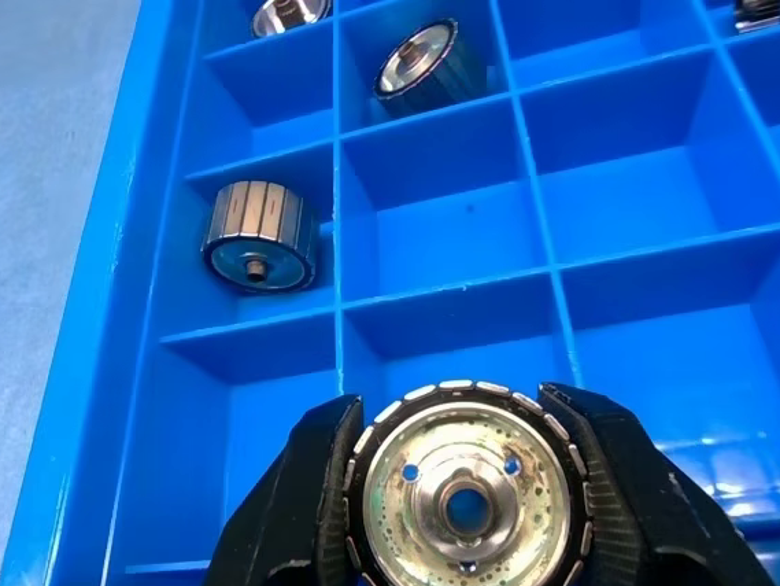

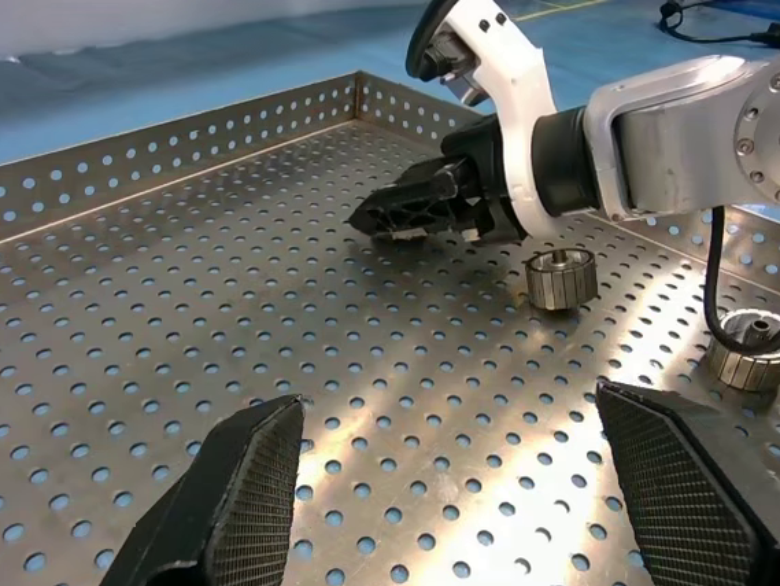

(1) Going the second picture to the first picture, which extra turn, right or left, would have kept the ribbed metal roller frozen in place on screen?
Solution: Left.
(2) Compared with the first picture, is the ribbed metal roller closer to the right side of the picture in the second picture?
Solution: Yes.
